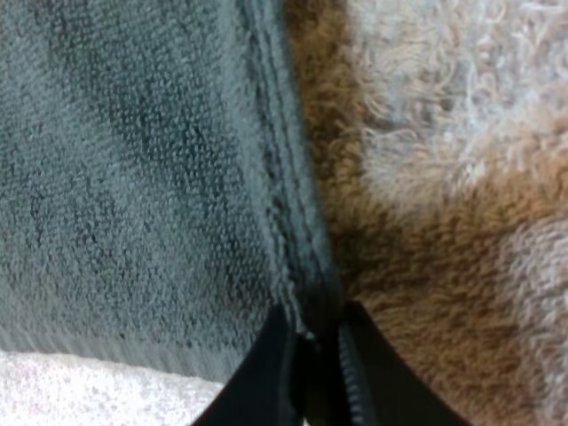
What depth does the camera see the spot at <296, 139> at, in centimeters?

I'd say 11.3 cm.

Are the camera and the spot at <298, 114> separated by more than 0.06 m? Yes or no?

Yes

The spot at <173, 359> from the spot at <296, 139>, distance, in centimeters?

Straight line: 7.9 cm.

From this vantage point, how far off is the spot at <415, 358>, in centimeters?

12.4 cm.

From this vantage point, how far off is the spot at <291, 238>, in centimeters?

Approximately 11.4 cm.

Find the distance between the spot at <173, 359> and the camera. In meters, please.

0.155 m.

